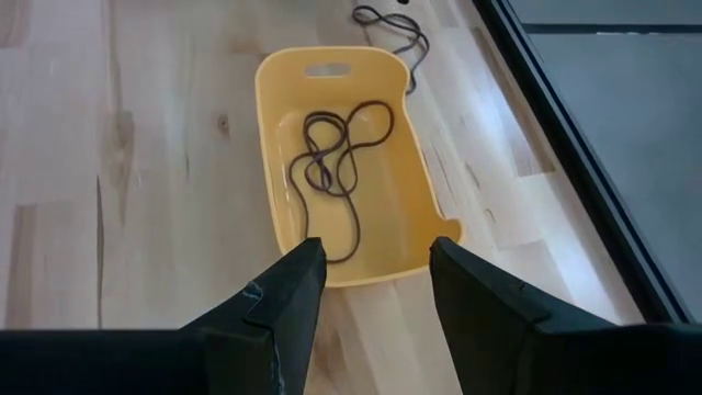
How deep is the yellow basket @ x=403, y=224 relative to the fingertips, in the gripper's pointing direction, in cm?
13.1 centimetres
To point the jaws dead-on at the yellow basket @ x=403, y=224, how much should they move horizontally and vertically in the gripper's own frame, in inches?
right 1.1 inches, down 2.0 inches
